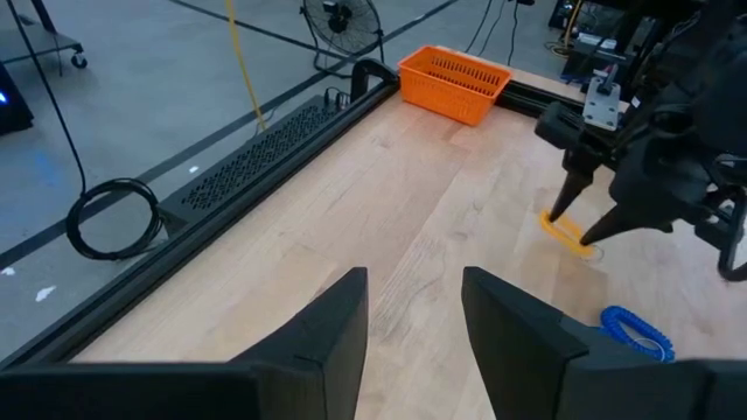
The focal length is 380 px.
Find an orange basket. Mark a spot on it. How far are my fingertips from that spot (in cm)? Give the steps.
Where the fingertips would meet: at (411, 280), depth ≈ 11.0 cm
Orange basket: at (460, 74), depth ≈ 62.2 cm
Forward = object depth - fingertip depth = 62.2 - 11.0 = 51.2 cm
Right of the fingertips ≈ 12.8 cm
Down from the fingertips ≈ -25.0 cm
Distance = sqrt(forward^2 + right^2 + down^2) = sqrt(51.2^2 + 12.8^2 + (-25.0)^2) = 58.4 cm
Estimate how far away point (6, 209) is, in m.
1.41
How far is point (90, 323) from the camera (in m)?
0.27
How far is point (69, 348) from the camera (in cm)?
26.3
